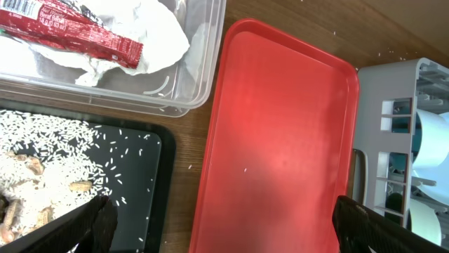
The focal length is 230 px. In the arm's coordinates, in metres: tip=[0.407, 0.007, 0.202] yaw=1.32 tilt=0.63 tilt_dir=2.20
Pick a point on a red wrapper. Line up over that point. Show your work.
Red wrapper: at (41, 21)
Going straight down, the gripper lands at: (153, 155)
Error right in the image ≈ -0.106 m
Error up in the image ≈ 0.129 m
Image right, in the arm's axes = (cos(yaw), sin(yaw)) = (cos(1.32), sin(1.32)) = (0.248, 0.969)
Image up, in the arm's axes = (-sin(yaw), cos(yaw)) = (-0.969, 0.248)
Move = error right * image right + error up * image up = -0.106 * (0.248, 0.969) + 0.129 * (-0.969, 0.248) = (-0.151, -0.071) m
New position = tip + move = (0.407, 0.007) + (-0.151, -0.071) = (0.256, -0.064) m
Distance to move = sqrt((-0.151)^2 + (-0.071)^2) = 0.167 m
Lined up before moving (within 0.02 m)? 0.167 >= 0.02, so no
